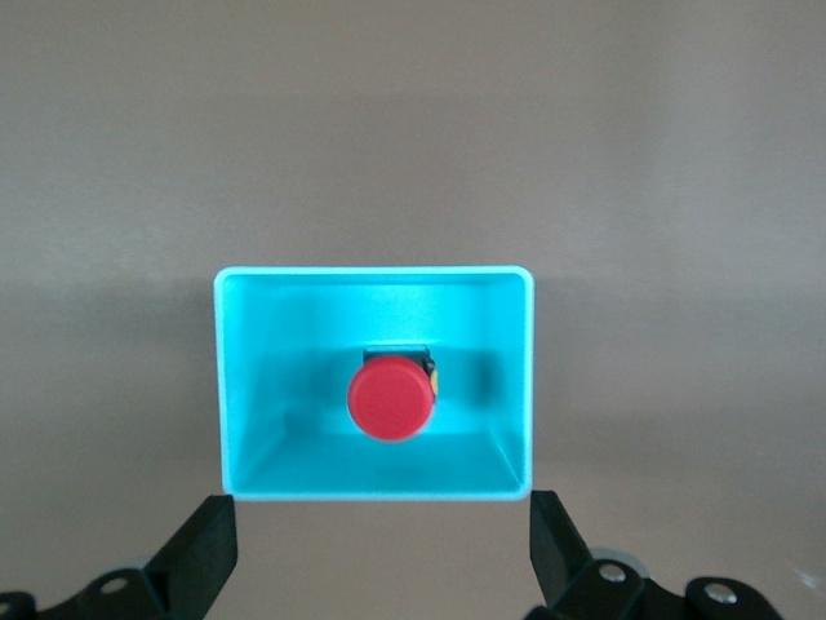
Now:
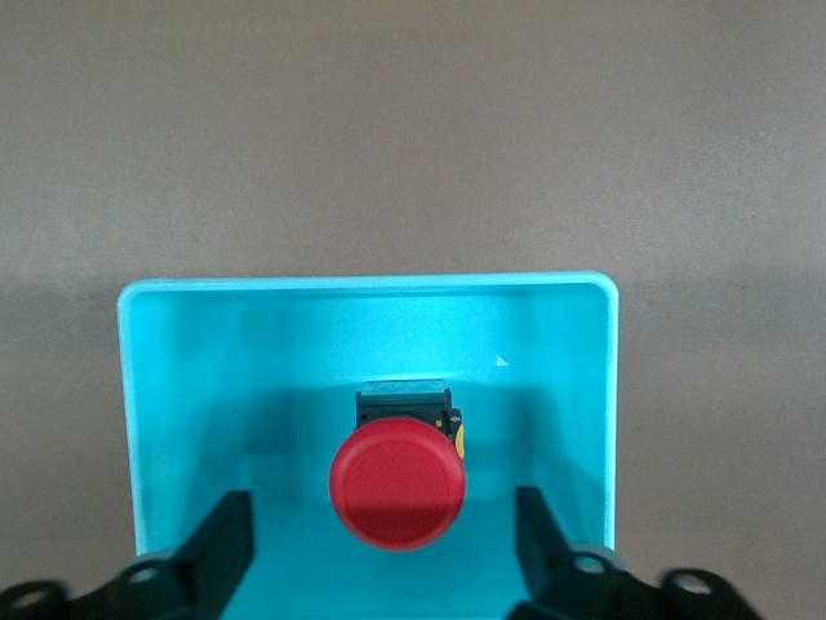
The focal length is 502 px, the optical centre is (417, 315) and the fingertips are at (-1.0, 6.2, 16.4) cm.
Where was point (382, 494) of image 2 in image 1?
[381, 405]
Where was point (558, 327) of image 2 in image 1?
[503, 306]
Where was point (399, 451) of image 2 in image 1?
[392, 378]
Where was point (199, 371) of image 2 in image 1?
[257, 331]
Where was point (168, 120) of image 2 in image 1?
[229, 155]
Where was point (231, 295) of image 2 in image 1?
[276, 280]
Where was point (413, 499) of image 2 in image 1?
[400, 409]
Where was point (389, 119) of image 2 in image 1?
[389, 157]
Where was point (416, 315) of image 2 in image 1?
[406, 298]
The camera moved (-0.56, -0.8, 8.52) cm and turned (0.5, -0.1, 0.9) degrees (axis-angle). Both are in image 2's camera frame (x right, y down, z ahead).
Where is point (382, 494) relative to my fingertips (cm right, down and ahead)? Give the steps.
Match in image 1: (381, 405)
Lens distortion: small
Without the rotation = (381, 405) rotated by (-0.5, 0.1, -0.9) degrees = (383, 410)
Shift in y = 410 - 494 = -84 px
Pixels from centre = 410 - 315 = 95 px
Depth = (focal length * move down - pixels from centre * move ahead) / shift = (502 * (-0.8) - 95 * 8.52) / (-84) = (-401.6 - 809.4) / (-84) = -1211 / (-84) = 14.4 cm
Right of the camera = (x - centre x) * depth / focal length = (382 - 417) * 14.4 / 502 = -1.0 cm
Down from the camera = (y - centre y) * depth / focal length = (494 - 315) * 14.4 / 502 = 5.1 cm
Offset = (right, down, depth) - fingertips = (-1.0, 5.1, 14.4) - (-1.0, 6.2, 16.4) = (0.0, -1.1, -2.0) cm
Between the fingers? maybe
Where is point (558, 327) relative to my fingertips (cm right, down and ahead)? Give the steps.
Match in image 1: (503, 306)
Lens distortion: small
Without the rotation = (503, 306) rotated by (-0.5, 0.1, -0.9) degrees = (504, 309)
Shift in x = 504 - 558 = -54 px
Pixels from centre = 504 - 417 = 87 px
Depth = (focal length * move right - pixels from centre * move ahead) / shift = (502 * (-0.56) - 87 * 8.52) / (-54) = (-281.12 - 741.24) / (-54) = -1022.36 / (-54) = 18.9 cm
Right of the camera = (x - centre x) * depth / focal length = (558 - 417) * 18.9 / 502 = 5.3 cm
Down from the camera = (y - centre y) * depth / focal length = (327 - 315) * 18.9 / 502 = 0.5 cm
Offset = (right, down, depth) - fingertips = (5.3, 0.5, 18.9) - (-1.0, 6.2, 16.4) = (6.3, -5.7, 2.5) cm
Between the fingers? no
